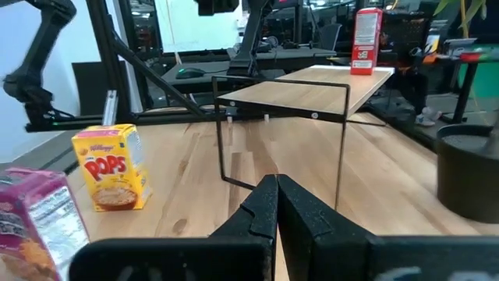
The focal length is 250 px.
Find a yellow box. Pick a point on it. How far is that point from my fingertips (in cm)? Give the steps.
Where the fingertips would meet: at (278, 184), depth ≈ 10.9 cm
Yellow box: at (106, 144), depth ≈ 33.9 cm
Ahead = object depth - fingertip depth = 33.9 - 10.9 = 23.0 cm
Right of the fingertips ≈ -20.9 cm
Down from the fingertips ≈ -1.3 cm
Total distance = √(ahead² + right² + down²) = √(23.0² + (-20.9)² + (-1.3)²) = 31.1 cm
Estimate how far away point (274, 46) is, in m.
1.35
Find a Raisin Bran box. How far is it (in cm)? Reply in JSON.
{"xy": [44, 235], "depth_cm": 23.1}
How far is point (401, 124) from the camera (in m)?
0.63
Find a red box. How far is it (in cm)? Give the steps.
Position in the image: (369, 15)
Edge pixels: (354, 40), (378, 42)
Apparent size = √((378 - 354)² + (42 - 40)²) = 24 px
Physical size ≈ 4.5 cm
Depth = focal length × physical size / apparent size = 250 × 4.5 / 24 = 46.9 cm
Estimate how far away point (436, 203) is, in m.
0.37
